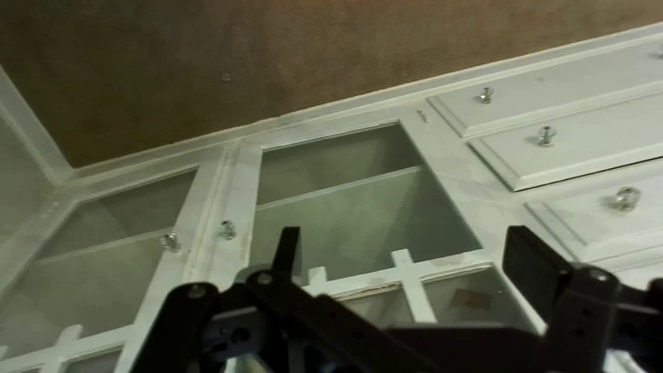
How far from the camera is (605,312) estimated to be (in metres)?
0.091

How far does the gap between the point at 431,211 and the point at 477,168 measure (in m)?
0.207

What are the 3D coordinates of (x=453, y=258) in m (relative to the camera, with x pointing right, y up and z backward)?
(0.186, -0.108, -0.594)

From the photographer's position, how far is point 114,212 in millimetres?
1108

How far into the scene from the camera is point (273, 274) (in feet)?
0.387

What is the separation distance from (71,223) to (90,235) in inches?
2.63

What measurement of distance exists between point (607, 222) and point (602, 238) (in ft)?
0.115

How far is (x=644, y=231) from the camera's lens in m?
0.497

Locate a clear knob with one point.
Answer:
(227, 230)

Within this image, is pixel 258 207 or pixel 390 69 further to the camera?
pixel 390 69

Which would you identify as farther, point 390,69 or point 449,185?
point 390,69

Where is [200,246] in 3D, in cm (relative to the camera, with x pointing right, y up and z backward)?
(-24.4, -10.4, -69.4)

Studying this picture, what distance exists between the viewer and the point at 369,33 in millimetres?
1041

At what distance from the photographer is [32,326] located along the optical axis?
75.0cm

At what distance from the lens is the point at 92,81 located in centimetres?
103.3

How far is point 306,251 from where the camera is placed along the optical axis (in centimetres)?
92.0

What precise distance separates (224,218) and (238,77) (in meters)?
0.502
